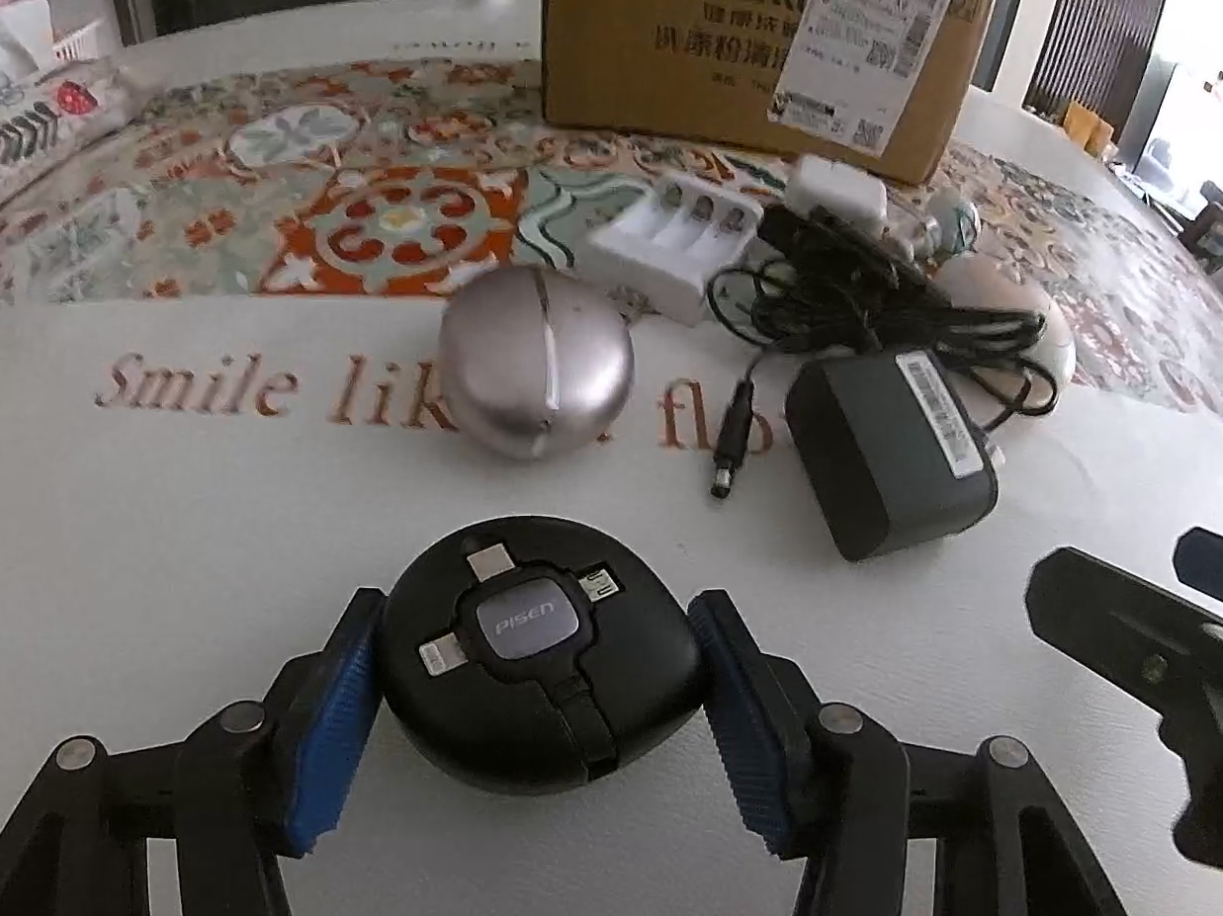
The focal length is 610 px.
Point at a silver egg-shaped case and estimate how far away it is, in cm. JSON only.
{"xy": [536, 374], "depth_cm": 14.2}
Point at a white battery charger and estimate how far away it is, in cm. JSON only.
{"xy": [674, 235], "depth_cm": 21.6}
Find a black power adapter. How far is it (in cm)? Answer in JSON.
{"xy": [892, 455], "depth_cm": 13.1}
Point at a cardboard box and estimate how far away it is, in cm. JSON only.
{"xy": [755, 42], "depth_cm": 22.8}
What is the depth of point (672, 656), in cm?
9.7
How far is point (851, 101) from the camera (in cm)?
24.4
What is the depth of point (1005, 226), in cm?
28.2
